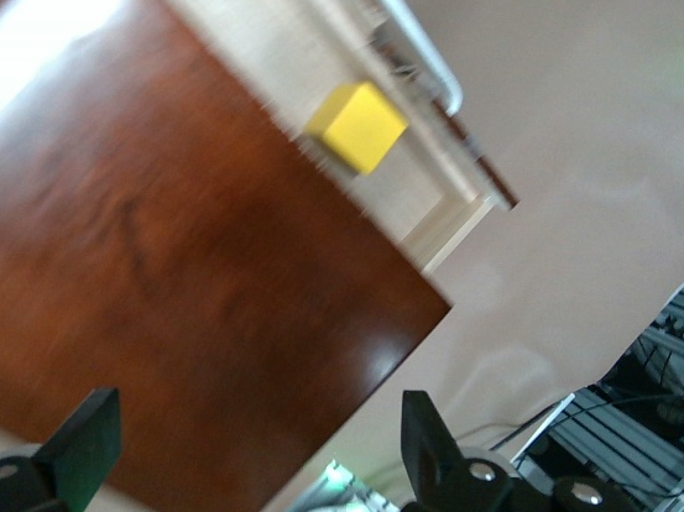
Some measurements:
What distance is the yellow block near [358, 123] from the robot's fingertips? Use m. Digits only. 0.252
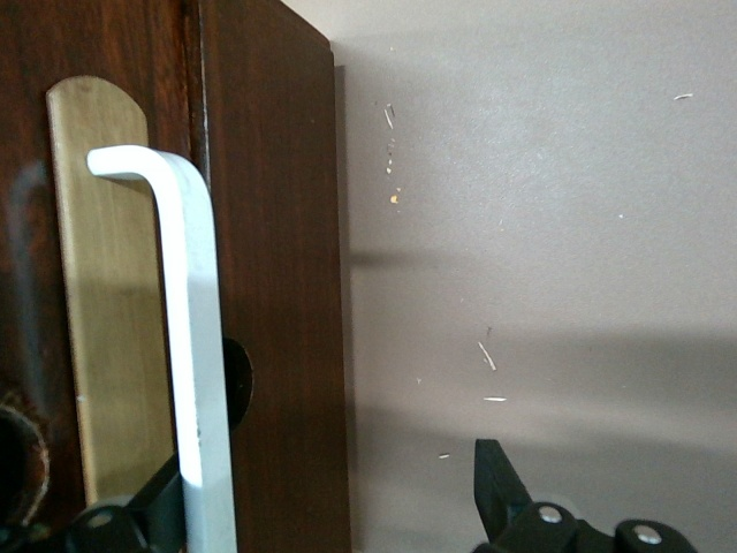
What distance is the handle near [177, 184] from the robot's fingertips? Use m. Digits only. 0.107
